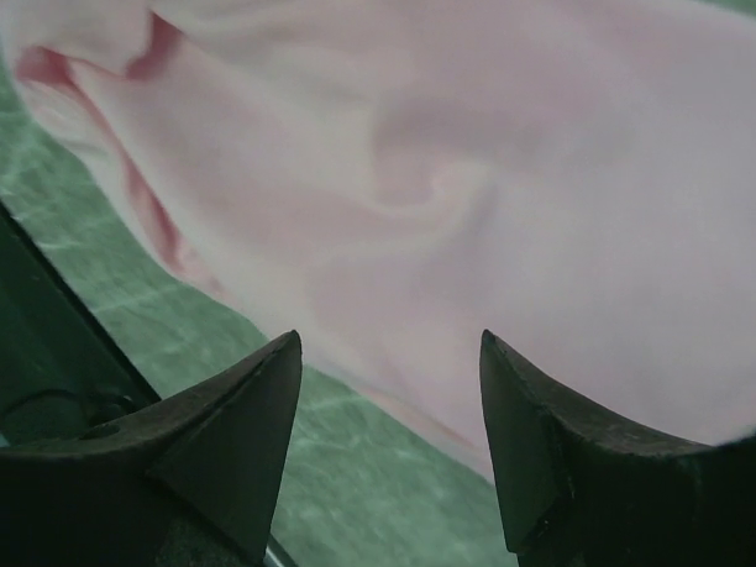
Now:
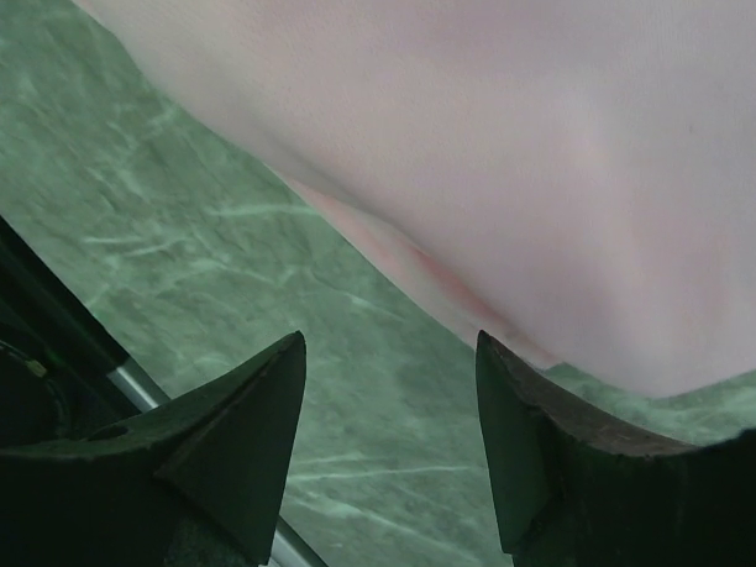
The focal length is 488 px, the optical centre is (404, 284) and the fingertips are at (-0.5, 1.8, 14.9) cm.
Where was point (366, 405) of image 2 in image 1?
[422, 537]
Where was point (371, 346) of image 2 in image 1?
[416, 485]
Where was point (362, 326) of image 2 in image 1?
[408, 471]
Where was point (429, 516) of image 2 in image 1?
out of view
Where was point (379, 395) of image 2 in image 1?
[431, 527]
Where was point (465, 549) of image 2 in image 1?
out of view
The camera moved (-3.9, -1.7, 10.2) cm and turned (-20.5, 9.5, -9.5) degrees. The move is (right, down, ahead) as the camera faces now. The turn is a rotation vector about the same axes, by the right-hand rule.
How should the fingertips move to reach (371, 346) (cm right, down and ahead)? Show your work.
Match in image 1: (416, 485)
Lens distortion: small
Corrected for the turn = (416, 485) rotated by (20.5, -9.5, 9.5) degrees = (319, 295)
Shift in x = 319 - 371 = -52 px
Pixels from centre = 319 - 404 = -85 px
Depth = (focal length * move right - pixels from centre * move ahead) / shift = (488 * (-3.9) - (-85) * 10.2) / (-52) = (-1903.2 - (-867)) / (-52) = -1036.2 / (-52) = 19.9 cm
Right of the camera = (x - centre x) * depth / focal length = (371 - 404) * 19.9 / 488 = -1.3 cm
Down from the camera = (y - centre y) * depth / focal length = (346 - 284) * 19.9 / 488 = 2.5 cm
Offset = (right, down, depth) - fingertips = (-1.3, 2.5, 19.9) - (-0.5, 1.8, 14.9) = (-0.8, 0.7, 5.0) cm
Between the fingers? no
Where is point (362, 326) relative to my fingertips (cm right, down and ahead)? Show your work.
Match in image 1: (408, 471)
Lens distortion: small
Corrected for the turn = (408, 471) rotated by (20.5, -9.5, 9.5) degrees = (313, 281)
Shift in x = 313 - 362 = -49 px
Pixels from centre = 313 - 404 = -91 px
Depth = (focal length * move right - pixels from centre * move ahead) / shift = (488 * (-3.9) - (-91) * 10.2) / (-49) = (-1903.2 - (-928.2)) / (-49) = -975 / (-49) = 19.9 cm
Right of the camera = (x - centre x) * depth / focal length = (362 - 404) * 19.9 / 488 = -1.7 cm
Down from the camera = (y - centre y) * depth / focal length = (326 - 284) * 19.9 / 488 = 1.7 cm
Offset = (right, down, depth) - fingertips = (-1.7, 1.7, 19.9) - (-0.5, 1.8, 14.9) = (-1.2, -0.1, 5.0) cm
Between the fingers? no
